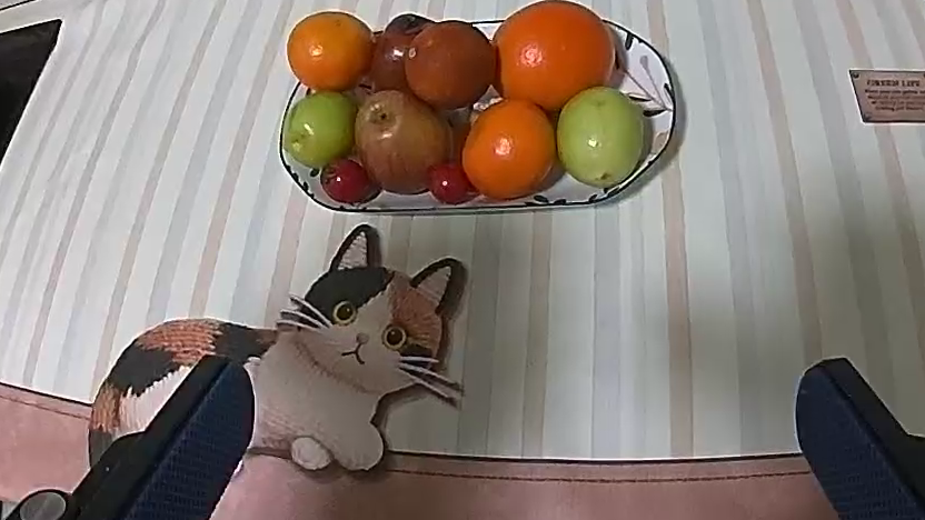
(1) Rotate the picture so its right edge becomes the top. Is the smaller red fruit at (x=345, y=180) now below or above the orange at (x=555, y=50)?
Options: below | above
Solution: below
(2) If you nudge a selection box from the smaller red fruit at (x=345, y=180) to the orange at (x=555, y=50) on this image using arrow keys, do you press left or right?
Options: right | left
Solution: right
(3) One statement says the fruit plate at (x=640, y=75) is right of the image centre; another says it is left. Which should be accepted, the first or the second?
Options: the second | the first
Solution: the first
